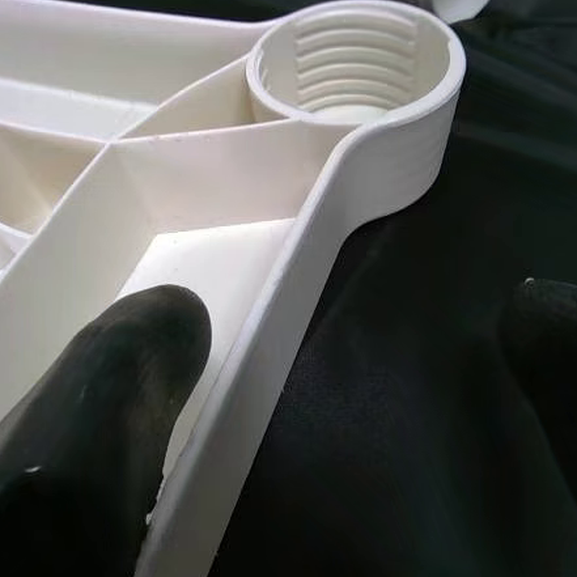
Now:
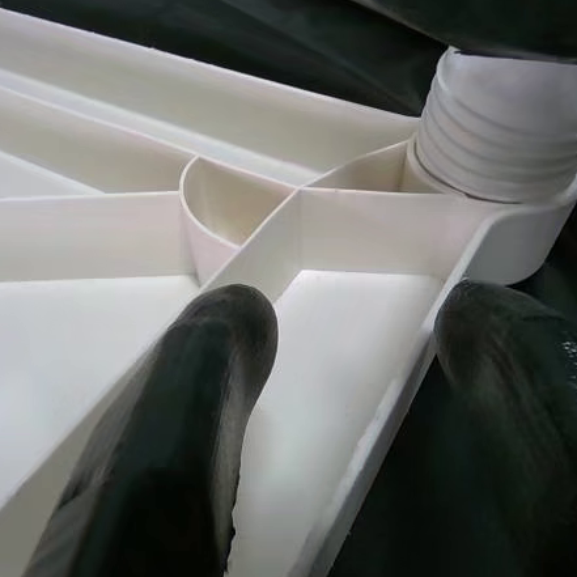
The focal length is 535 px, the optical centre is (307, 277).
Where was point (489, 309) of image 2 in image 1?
on the gripper
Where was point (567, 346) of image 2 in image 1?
on the gripper
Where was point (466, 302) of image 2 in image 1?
on the gripper
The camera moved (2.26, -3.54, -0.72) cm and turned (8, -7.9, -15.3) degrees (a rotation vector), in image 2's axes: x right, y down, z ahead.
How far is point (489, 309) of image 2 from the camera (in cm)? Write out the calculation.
Same point in image 1: it moves with the camera, so can't triangulate
Depth by eye ≈ 8.4 cm
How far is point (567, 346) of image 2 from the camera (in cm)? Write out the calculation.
Same point in image 1: it moves with the camera, so can't triangulate
Depth by eye ≈ 7.0 cm
